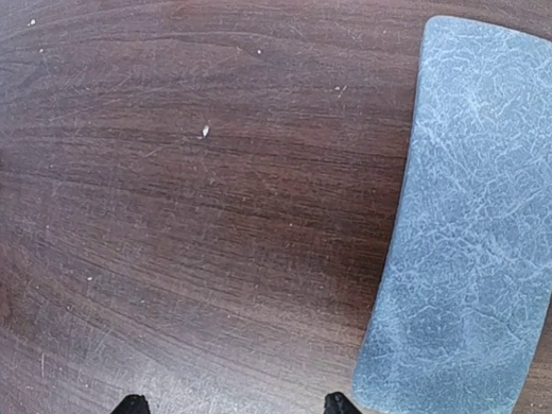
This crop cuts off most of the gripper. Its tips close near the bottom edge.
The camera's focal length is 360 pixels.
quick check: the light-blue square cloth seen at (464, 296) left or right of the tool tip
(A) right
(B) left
A
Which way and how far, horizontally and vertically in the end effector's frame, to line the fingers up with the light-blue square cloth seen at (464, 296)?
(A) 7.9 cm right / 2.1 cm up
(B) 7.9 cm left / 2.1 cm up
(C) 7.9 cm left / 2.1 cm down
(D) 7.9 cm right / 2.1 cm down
A
